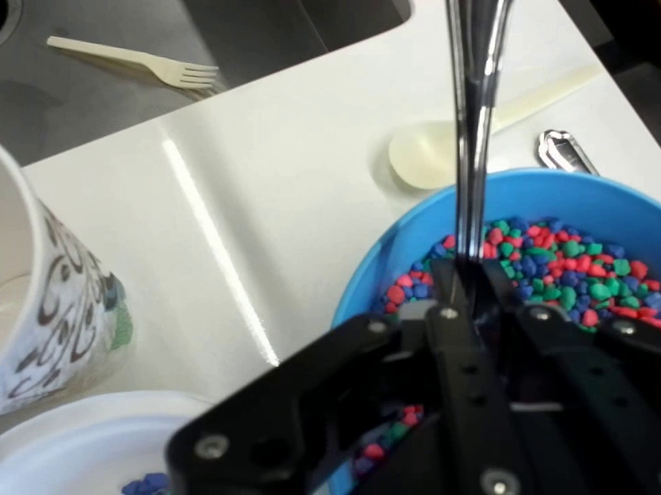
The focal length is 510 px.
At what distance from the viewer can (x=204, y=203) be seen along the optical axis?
25.1 centimetres

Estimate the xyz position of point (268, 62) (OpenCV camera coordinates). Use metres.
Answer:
(-0.056, -0.168, 0.465)

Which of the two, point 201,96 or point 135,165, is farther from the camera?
point 201,96

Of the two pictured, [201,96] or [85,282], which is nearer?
[85,282]

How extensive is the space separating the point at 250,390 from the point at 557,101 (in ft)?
0.841

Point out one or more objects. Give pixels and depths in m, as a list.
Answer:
- silver spoon (473,207): 0.154 m
- metal handle (564,152): 0.268 m
- pale plastic spoon (423,155): 0.252 m
- patterned cup (76,302): 0.153 m

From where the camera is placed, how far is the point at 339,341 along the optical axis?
0.374 feet

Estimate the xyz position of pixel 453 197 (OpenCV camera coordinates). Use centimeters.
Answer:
(4.7, -1.9, 19.1)

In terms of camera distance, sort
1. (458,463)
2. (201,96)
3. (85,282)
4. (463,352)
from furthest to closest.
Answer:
(201,96)
(85,282)
(463,352)
(458,463)

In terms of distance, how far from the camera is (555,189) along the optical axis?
7.79 inches

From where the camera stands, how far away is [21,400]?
15.2 cm

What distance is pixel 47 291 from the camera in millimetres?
130

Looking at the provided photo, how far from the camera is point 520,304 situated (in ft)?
0.427

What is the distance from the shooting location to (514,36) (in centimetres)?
29.0

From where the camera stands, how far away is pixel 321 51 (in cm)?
47.1

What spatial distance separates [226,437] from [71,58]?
1.524 ft

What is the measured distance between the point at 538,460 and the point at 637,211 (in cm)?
15.5

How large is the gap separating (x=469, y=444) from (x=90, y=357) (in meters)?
0.147
